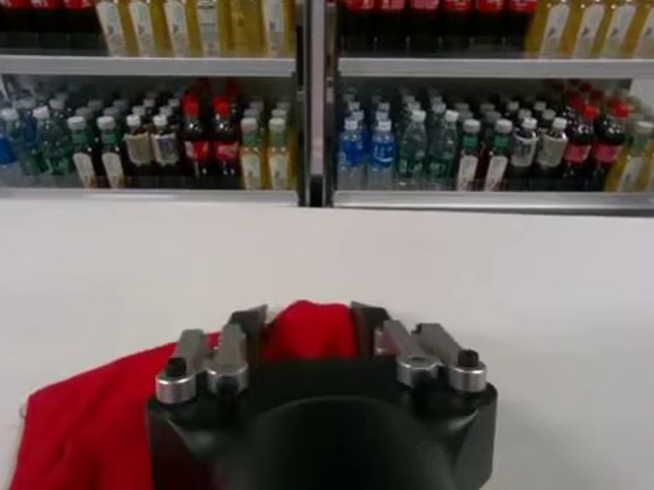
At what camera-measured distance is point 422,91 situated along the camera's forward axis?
4.106 ft

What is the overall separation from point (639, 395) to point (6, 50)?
129.1 centimetres

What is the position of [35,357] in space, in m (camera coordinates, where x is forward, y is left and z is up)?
(0.205, 0.136, -0.053)

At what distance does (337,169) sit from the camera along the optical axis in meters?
1.143

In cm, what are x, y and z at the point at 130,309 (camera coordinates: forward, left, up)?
(23.2, 10.3, -3.4)

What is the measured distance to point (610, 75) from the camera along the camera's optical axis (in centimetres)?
102.0

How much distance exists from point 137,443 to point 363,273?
143mm

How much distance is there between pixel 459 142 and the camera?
1.130 m

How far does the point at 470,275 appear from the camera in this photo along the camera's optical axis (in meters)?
0.259

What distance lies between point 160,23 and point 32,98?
1.503ft

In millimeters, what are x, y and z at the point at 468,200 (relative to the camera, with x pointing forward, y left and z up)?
(1130, -357, 112)

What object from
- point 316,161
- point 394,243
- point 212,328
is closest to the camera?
point 212,328

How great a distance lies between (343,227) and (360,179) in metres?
0.888

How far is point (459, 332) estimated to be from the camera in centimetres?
22.4

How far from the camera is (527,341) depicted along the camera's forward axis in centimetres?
22.0

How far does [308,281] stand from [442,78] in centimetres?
115.7

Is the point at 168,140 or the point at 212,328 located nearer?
the point at 212,328

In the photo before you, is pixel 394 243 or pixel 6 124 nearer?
pixel 394 243

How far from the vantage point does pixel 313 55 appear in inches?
35.93

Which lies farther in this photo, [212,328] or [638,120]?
[638,120]

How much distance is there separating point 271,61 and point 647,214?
3.302ft

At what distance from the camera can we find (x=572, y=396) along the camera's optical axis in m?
0.195

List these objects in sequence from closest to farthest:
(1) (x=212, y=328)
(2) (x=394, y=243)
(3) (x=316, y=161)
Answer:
(1) (x=212, y=328) → (2) (x=394, y=243) → (3) (x=316, y=161)
